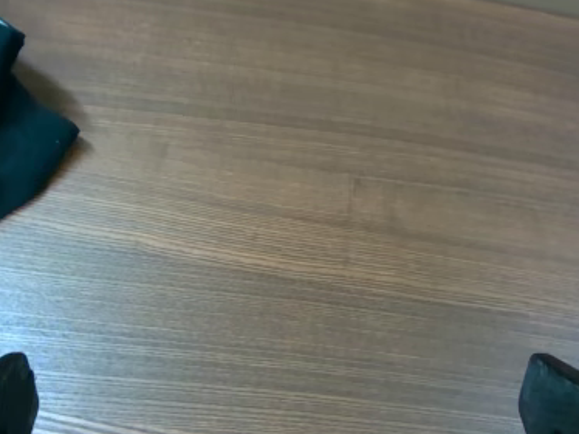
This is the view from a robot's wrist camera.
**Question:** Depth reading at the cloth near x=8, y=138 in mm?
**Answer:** 382

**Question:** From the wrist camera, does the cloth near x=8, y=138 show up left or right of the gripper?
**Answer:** left

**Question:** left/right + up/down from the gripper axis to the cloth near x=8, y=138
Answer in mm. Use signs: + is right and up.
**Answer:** (-210, -53)

